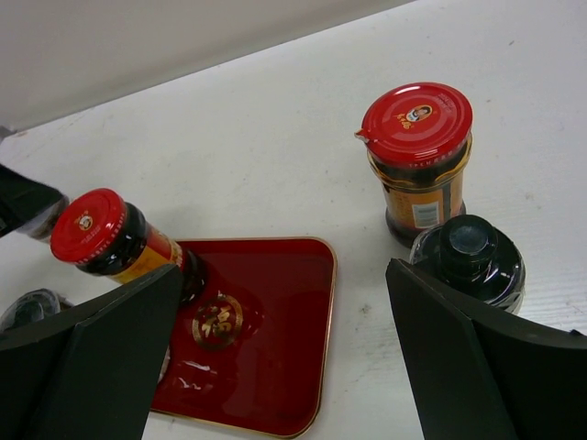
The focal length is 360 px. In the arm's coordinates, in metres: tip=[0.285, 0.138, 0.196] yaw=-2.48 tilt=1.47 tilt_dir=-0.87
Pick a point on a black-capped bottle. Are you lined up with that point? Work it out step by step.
Black-capped bottle: pixel (468, 254)
Spot straight below the gripper: (369, 362)
Error right in the picture: about 0.075 m
Error up in the picture: about 0.012 m
Picture right, in the arm's axes = (cos(yaw), sin(yaw)) = (cos(-2.48), sin(-2.48)) = (-0.789, -0.614)
Picture up, in the arm's axes = (-sin(yaw), cos(yaw)) = (0.614, -0.789)
Move = error right * picture right + error up * picture up = 0.075 * (-0.789, -0.614) + 0.012 * (0.614, -0.789) = (-0.052, -0.056) m
Goal = tip + move = (0.285, 0.138) + (-0.052, -0.056) = (0.233, 0.082) m
Length of the move = sqrt((-0.052)^2 + (-0.056)^2) = 0.076 m
Lined up (within 0.02 m)? 0.076 >= 0.02, so no
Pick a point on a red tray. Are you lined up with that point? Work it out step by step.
Red tray: pixel (249, 344)
Spot straight below the gripper: (369, 362)
Error right in the picture: about -0.106 m
Error up in the picture: about 0.024 m
Picture right, in the arm's axes = (cos(yaw), sin(yaw)) = (cos(-2.48), sin(-2.48)) = (-0.789, -0.614)
Picture up, in the arm's axes = (-sin(yaw), cos(yaw)) = (0.614, -0.789)
Move = error right * picture right + error up * picture up = -0.106 * (-0.789, -0.614) + 0.024 * (0.614, -0.789) = (0.098, 0.046) m
Goal = tip + move = (0.285, 0.138) + (0.098, 0.046) = (0.383, 0.184) m
Length of the move = sqrt(0.098^2 + 0.046^2) = 0.108 m
Lined up (within 0.02 m)? 0.108 >= 0.02, so no
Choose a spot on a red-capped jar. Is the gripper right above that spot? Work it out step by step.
Red-capped jar: pixel (415, 133)
Spot straight below the gripper: (369, 362)
Error right in the picture: about 0.067 m
Error up in the picture: about 0.097 m
Picture right, in the arm's axes = (cos(yaw), sin(yaw)) = (cos(-2.48), sin(-2.48)) = (-0.789, -0.614)
Picture up, in the arm's axes = (-sin(yaw), cos(yaw)) = (0.614, -0.789)
Move = error right * picture right + error up * picture up = 0.067 * (-0.789, -0.614) + 0.097 * (0.614, -0.789) = (0.007, -0.118) m
Goal = tip + move = (0.285, 0.138) + (0.007, -0.118) = (0.292, 0.020) m
Length of the move = sqrt(0.007^2 + (-0.118)^2) = 0.118 m
Lined up (within 0.02 m)? 0.118 >= 0.02, so no
